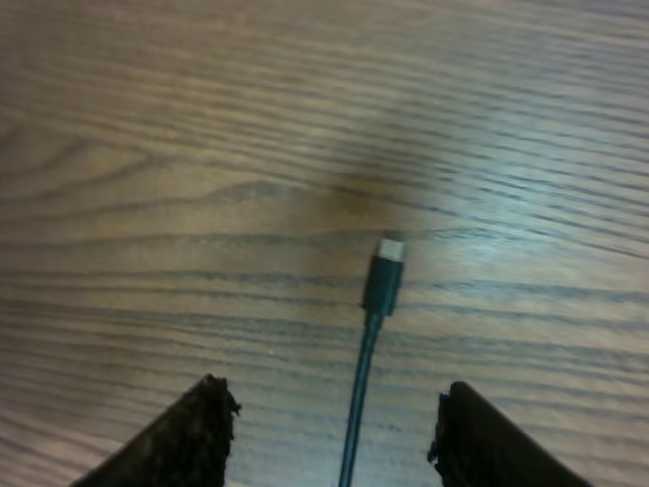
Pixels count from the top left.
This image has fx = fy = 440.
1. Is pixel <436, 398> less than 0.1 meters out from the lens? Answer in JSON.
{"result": false}
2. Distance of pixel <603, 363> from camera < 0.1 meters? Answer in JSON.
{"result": false}
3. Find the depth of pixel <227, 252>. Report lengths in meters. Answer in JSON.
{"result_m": 0.174}
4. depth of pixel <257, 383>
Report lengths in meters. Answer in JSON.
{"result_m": 0.173}
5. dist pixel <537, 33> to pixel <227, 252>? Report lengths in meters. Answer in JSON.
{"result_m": 0.140}
